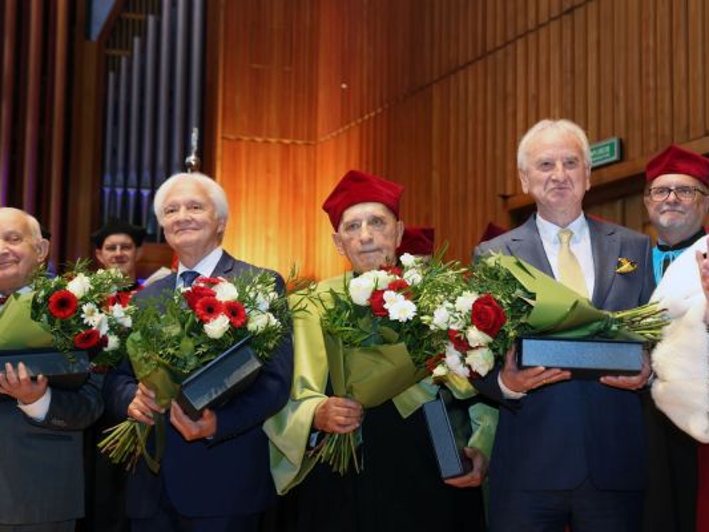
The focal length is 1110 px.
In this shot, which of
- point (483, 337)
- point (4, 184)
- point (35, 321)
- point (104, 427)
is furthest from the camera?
point (4, 184)

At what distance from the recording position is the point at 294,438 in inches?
129

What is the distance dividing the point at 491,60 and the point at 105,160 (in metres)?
3.99

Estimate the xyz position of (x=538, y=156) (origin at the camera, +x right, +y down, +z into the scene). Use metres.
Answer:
(0.54, -0.32, 3.27)

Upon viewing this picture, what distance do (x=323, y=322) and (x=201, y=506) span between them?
63cm

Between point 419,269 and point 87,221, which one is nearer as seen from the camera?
point 419,269

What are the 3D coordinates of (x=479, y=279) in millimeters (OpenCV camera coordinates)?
(331, 37, 2932)

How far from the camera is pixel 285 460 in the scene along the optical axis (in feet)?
10.9

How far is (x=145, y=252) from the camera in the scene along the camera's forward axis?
9701 millimetres

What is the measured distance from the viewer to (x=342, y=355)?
129 inches

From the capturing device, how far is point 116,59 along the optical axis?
33.5 feet

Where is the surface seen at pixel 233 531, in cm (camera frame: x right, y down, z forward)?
(-34, 76, 316)

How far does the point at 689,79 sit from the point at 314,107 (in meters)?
4.95

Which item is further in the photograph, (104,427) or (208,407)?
(104,427)

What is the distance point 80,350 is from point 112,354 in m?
0.10

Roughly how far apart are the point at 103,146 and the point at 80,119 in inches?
14.0

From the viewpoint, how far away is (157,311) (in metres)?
3.07

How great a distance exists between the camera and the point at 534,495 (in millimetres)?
2907

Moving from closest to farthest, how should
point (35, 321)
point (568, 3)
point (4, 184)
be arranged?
1. point (35, 321)
2. point (568, 3)
3. point (4, 184)

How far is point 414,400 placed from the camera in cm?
340

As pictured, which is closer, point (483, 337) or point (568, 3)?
point (483, 337)

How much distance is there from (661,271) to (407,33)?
16.5ft

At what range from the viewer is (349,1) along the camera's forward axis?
983 centimetres
